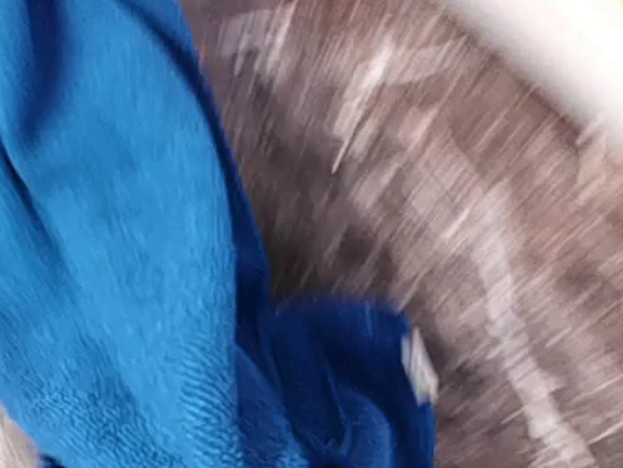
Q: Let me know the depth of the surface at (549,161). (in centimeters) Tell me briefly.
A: The camera sees the surface at (549,161) at a depth of 31.3 cm.
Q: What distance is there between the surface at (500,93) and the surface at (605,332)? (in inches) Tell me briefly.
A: The distance of the surface at (500,93) from the surface at (605,332) is about 5.5 in.
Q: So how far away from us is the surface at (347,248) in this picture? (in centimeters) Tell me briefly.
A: The camera sees the surface at (347,248) at a depth of 27.6 cm.
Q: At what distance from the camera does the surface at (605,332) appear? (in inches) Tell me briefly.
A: Measured from the camera, the surface at (605,332) is 10.9 in away.
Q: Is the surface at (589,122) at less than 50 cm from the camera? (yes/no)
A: Yes
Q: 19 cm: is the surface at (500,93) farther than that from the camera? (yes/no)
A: Yes
